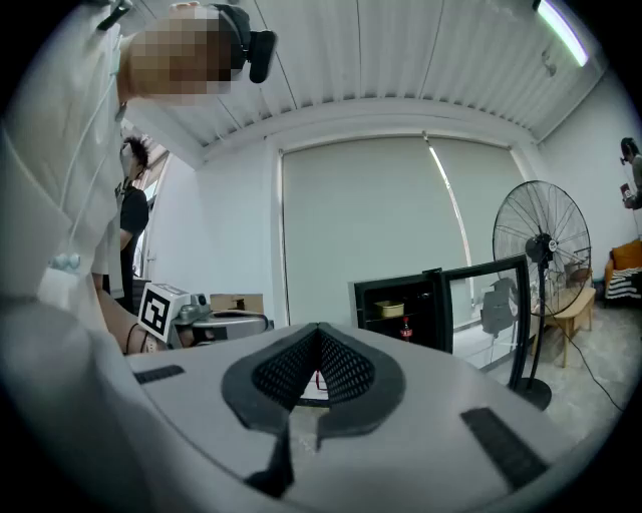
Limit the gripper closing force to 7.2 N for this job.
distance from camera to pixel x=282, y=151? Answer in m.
1.61 m
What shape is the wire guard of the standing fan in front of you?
Round
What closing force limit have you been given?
7.2 N
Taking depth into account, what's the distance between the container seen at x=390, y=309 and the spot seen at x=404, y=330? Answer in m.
0.17 m
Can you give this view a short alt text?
Gripper facing an open black cabinet and fan
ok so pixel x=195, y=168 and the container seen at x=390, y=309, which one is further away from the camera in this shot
pixel x=195, y=168
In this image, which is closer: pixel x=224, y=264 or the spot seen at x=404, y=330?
the spot seen at x=404, y=330
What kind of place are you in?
You are in an indoor room with white walls and a ribbed white ceiling.
